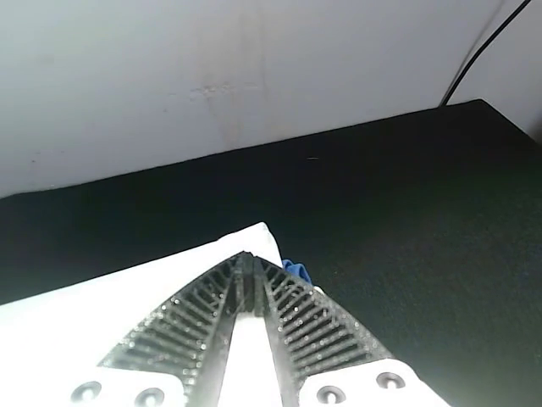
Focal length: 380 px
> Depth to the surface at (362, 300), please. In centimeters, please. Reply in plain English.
The estimated depth of the surface at (362, 300) from the camera is 22.3 cm.
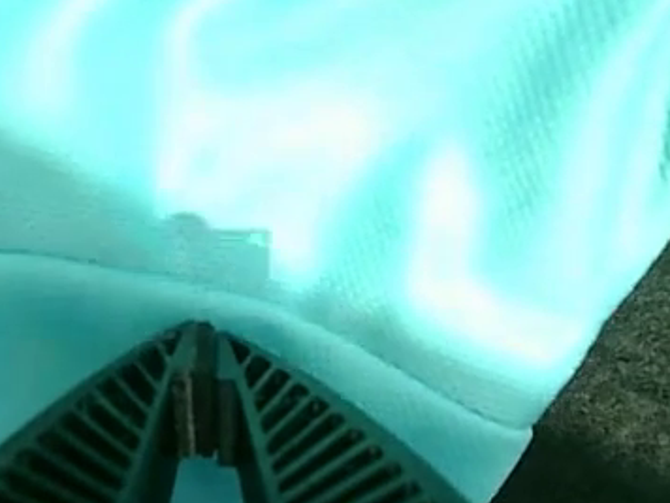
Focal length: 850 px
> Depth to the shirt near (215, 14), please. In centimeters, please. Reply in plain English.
The estimated depth of the shirt near (215, 14) from the camera is 12.5 cm.
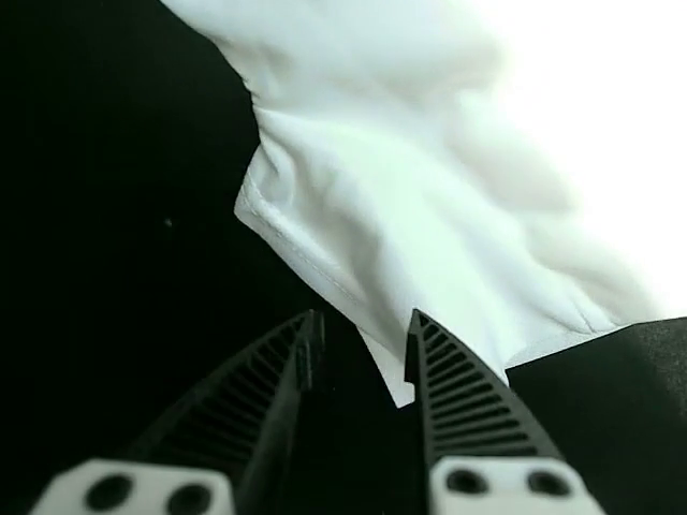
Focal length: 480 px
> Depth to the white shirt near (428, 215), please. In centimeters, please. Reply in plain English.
The estimated depth of the white shirt near (428, 215) from the camera is 17.1 cm.
